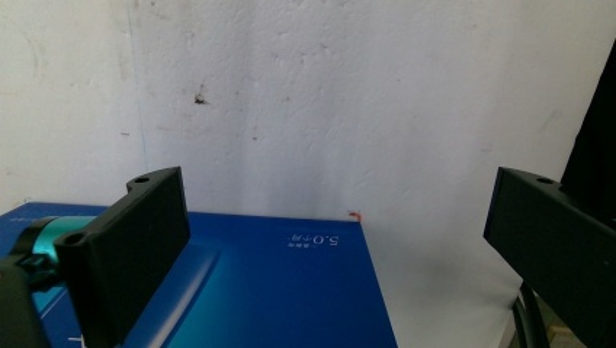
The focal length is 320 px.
Query: Any idea how far point (317,21) is from point (449,197)?
[A] 38.9 centimetres [B] 24.3 centimetres [C] 15.2 centimetres
Result: [C]
Query: What's the additional depth of point (423,309) compared with point (243,196)?
[A] 1.8 centimetres [B] 0.9 centimetres [C] 0.4 centimetres [D] 3.8 centimetres
Result: [D]
Query: Find the depth of point (100,74).
[A] 30.3 centimetres [B] 19.8 centimetres
Result: [B]
